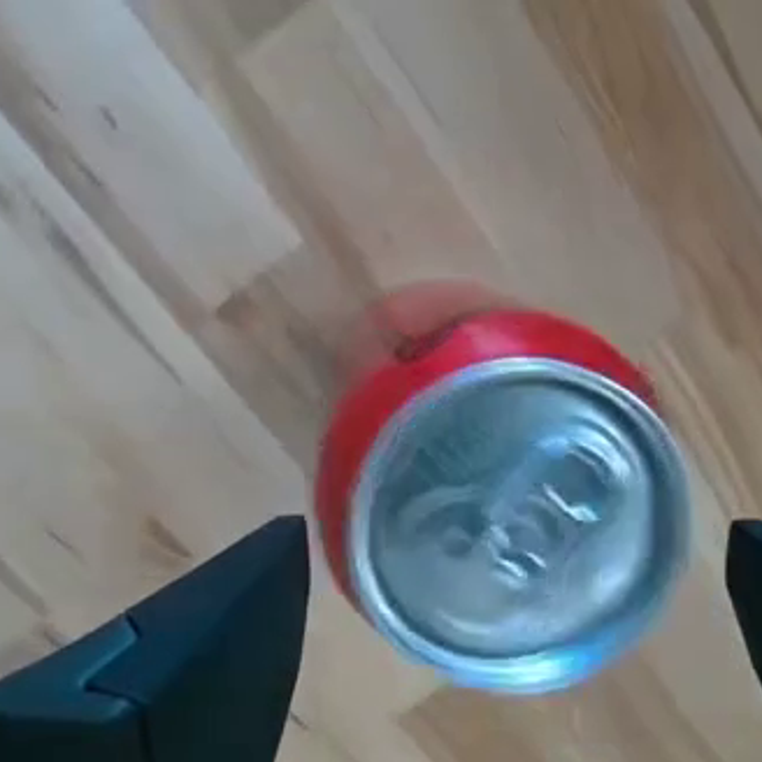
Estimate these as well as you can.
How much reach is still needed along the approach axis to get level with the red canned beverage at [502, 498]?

Roughly 2.5 cm.

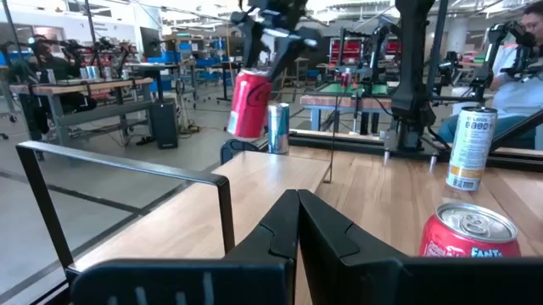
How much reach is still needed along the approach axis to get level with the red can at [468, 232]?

Roughly 7.8 cm.

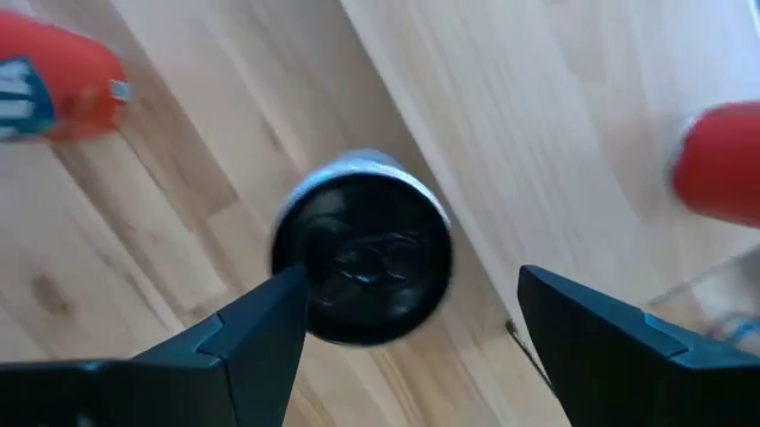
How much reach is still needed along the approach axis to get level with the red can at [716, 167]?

Roughly 9.7 cm.

